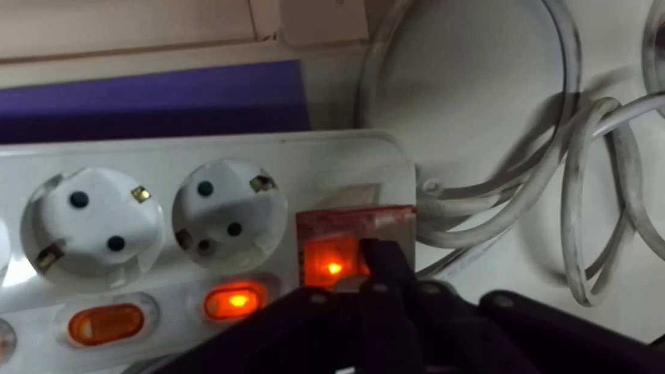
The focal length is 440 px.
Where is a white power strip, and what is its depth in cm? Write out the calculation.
Location: (340, 168)
Endpoints: (156, 139), (165, 353)
Span in the image = √((165 - 156)² + (353 - 139)²) = 214 px
True span ≈ 7.2 cm
Depth = focal length × true span / span in the image = 440 × 7.2 / 214 = 14.8 cm
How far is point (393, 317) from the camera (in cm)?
10.5
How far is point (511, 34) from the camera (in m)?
0.24
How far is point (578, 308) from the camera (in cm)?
28.9
